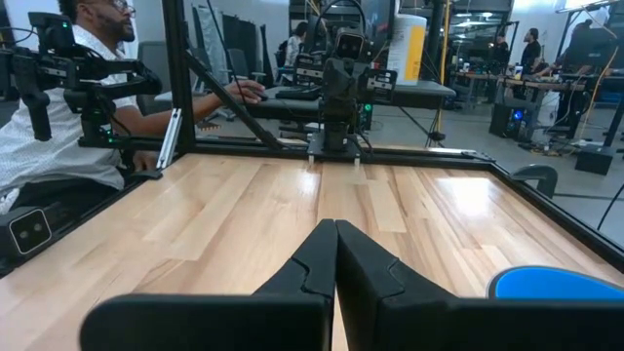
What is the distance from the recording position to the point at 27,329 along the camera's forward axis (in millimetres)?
286

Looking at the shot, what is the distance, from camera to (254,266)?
38.3 centimetres

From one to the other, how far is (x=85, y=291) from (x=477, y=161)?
0.792 meters

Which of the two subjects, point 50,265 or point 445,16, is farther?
point 445,16

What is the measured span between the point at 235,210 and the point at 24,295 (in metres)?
0.269

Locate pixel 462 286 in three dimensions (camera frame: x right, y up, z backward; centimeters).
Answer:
(17.7, -12.6, -36.3)

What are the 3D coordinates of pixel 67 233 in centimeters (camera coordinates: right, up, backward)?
(-33.1, -7.7, -42.9)

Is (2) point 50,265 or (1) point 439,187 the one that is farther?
(1) point 439,187

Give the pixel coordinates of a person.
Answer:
(58, 116)

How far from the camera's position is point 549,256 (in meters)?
0.425

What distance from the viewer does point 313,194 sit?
58.3 cm

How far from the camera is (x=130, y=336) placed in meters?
0.035

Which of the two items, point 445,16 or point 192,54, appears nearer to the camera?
point 192,54

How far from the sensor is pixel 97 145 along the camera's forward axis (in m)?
0.806

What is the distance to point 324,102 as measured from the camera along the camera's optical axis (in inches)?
27.92

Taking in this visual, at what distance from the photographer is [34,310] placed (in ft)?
1.002

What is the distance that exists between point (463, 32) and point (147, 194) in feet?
16.933

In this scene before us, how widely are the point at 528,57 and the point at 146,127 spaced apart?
484.2 centimetres
